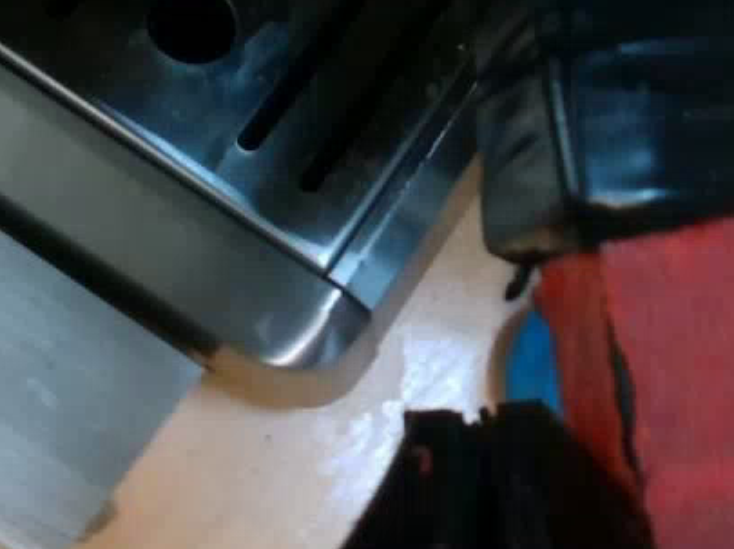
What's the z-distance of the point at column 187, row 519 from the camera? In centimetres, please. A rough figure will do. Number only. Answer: 28
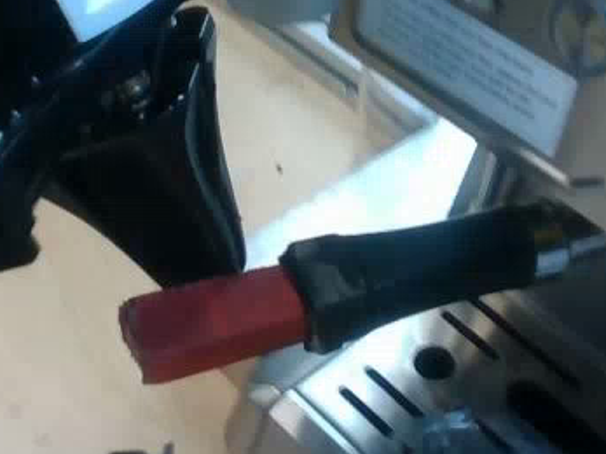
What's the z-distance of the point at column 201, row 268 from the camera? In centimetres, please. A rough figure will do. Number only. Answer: 30
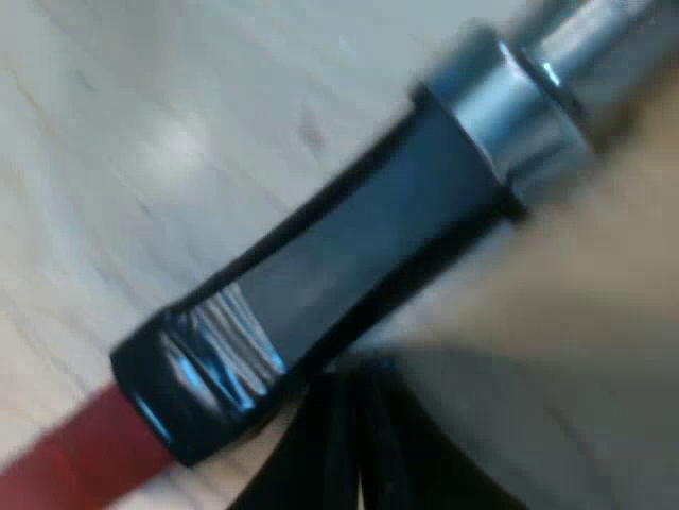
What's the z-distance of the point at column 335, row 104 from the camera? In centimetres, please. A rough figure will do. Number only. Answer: 12
